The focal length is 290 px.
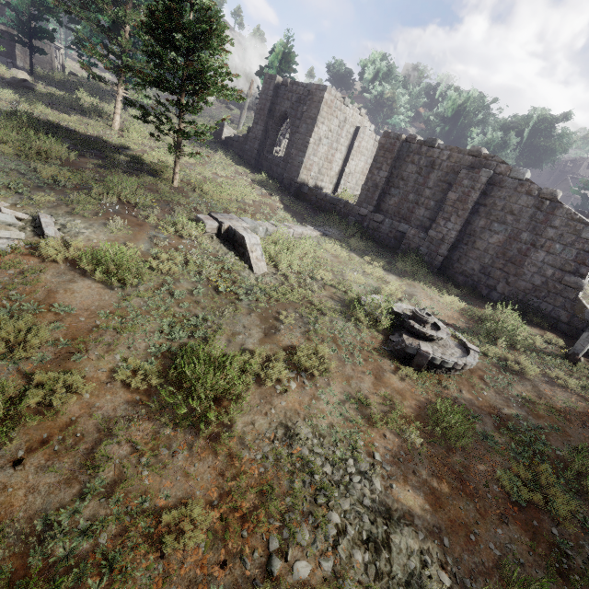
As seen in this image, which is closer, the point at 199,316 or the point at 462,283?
the point at 199,316

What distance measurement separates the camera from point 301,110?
2003cm

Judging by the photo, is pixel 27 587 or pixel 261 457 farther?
pixel 261 457

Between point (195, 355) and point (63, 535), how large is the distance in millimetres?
3369

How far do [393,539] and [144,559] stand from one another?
12.3ft

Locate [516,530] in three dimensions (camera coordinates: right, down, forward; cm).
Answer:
(410, 436, 543)

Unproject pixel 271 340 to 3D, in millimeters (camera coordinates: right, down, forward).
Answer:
(-619, 1251, 8086)

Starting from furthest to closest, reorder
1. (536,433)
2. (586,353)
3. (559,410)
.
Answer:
(586,353)
(559,410)
(536,433)

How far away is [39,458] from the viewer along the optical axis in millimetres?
4277

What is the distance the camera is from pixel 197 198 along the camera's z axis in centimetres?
1399

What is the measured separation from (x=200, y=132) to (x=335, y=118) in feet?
37.9

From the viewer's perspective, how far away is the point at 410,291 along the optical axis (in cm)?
1288

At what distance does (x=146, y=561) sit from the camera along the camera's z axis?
3.84m

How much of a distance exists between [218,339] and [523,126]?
58696 millimetres

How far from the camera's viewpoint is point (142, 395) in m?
5.64

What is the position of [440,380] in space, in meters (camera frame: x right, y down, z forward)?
(4.19, 2.47, 8.47)

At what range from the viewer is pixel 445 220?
14844mm

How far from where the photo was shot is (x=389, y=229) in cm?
1725

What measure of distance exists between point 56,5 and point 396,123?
67.9 meters

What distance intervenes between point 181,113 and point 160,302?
969cm

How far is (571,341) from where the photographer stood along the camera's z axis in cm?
1188

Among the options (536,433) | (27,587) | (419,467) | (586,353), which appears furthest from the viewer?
(586,353)

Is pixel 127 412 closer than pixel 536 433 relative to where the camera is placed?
Yes
